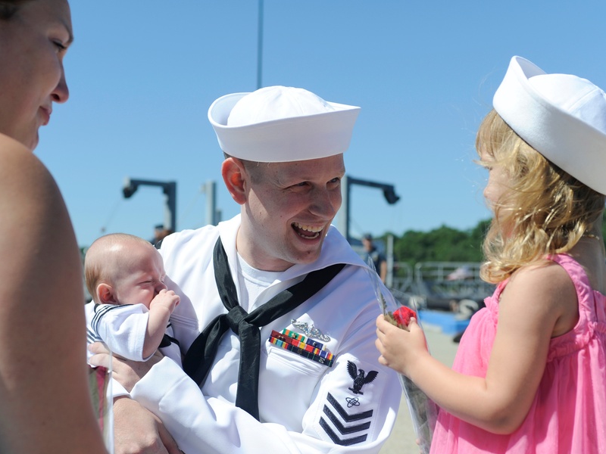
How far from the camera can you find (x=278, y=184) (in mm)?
2379

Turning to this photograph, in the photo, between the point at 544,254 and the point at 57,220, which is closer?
the point at 57,220

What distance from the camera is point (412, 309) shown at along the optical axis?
218 centimetres

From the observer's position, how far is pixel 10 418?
0.98 m

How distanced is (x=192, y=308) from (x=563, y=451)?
50.7 inches

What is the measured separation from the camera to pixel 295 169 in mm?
2362

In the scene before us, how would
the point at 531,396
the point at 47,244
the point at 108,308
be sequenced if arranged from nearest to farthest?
the point at 47,244 → the point at 531,396 → the point at 108,308

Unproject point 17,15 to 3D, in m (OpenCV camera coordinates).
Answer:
(-0.49, -0.36, 1.14)

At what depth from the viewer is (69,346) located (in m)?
1.00

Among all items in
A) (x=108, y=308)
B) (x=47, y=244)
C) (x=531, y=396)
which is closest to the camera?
(x=47, y=244)

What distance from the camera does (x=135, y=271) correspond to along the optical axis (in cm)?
244

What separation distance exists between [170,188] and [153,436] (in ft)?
41.0

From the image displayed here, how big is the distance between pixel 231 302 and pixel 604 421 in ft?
3.94

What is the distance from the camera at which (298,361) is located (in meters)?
2.22

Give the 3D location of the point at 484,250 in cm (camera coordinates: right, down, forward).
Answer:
(59, 8, 222)

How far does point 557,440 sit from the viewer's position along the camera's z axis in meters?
1.85

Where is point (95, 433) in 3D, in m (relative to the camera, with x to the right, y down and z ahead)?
(-0.32, 0.32, 1.04)

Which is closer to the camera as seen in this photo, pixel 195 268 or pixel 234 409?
pixel 234 409

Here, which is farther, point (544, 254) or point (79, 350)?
point (544, 254)

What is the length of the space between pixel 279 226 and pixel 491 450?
984 mm

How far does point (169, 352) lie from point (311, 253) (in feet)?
1.95

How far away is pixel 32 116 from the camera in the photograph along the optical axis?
122 centimetres

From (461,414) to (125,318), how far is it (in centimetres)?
112
